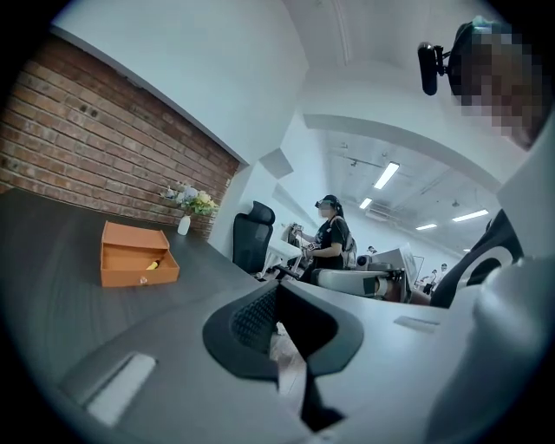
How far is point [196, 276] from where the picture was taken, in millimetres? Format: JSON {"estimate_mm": 443}
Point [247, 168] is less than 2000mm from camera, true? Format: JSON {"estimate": true}
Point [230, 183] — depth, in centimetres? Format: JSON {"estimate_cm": 110.9}
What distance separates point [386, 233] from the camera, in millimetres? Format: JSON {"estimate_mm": 4481}
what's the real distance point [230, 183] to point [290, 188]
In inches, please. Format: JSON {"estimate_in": 37.9}
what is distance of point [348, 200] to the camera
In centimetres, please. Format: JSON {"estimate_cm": 514.8}
